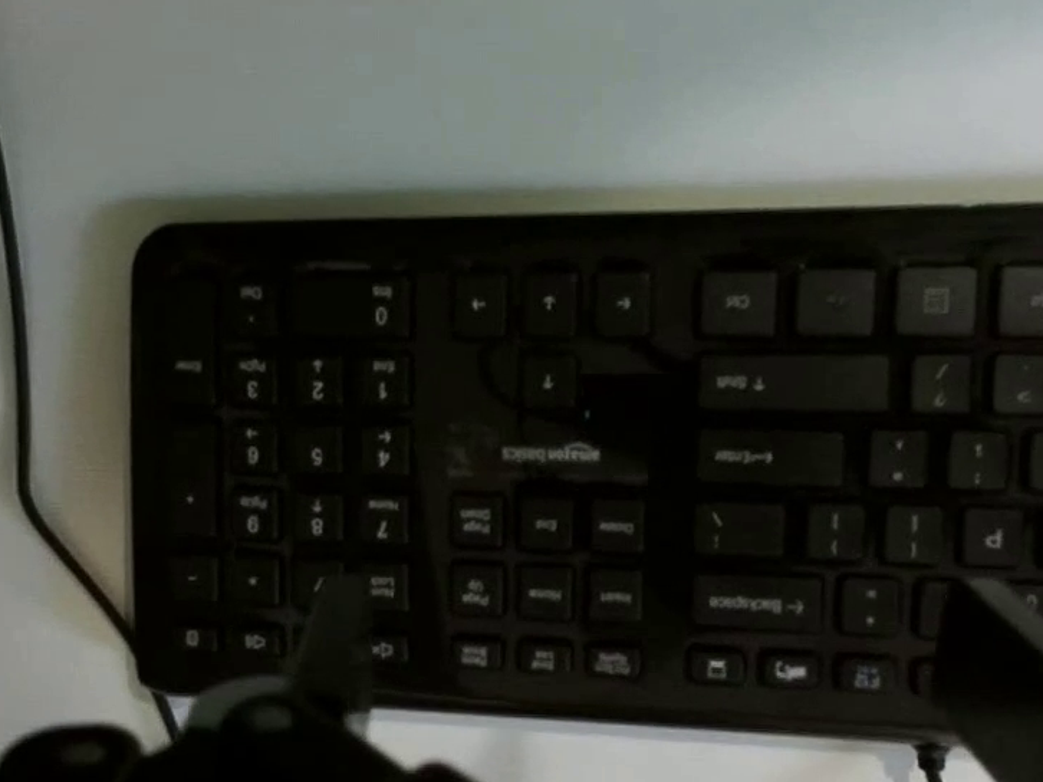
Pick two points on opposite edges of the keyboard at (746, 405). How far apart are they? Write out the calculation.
Actual span: about 13.6 cm
Endpoints: (746, 212), (746, 728)
Span in the image = 728 - 212 = 516 px
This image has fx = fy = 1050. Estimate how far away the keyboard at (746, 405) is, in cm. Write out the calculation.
Depth = focal length * actual span / span in the image = 1050 * 13.6 / 516 = 27.7 cm
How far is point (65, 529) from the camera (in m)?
0.337
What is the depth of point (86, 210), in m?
0.318
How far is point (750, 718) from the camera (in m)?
0.282
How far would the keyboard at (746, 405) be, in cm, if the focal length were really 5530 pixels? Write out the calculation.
Depth = focal length * actual span / span in the image = 5530 * 13.6 / 516 = 145.8 cm
